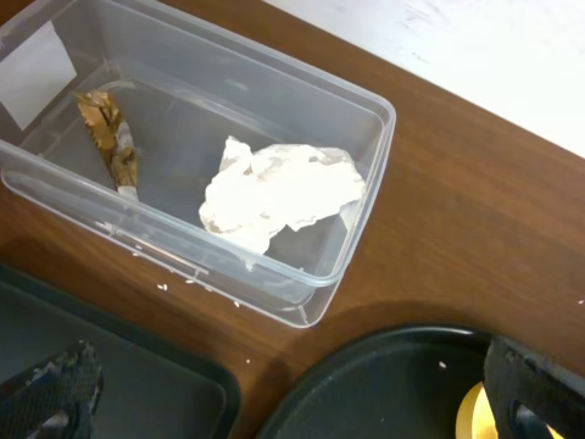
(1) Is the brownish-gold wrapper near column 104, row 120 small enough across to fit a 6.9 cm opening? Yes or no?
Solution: yes
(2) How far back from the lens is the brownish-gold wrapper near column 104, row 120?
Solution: Maybe 38.7 cm.
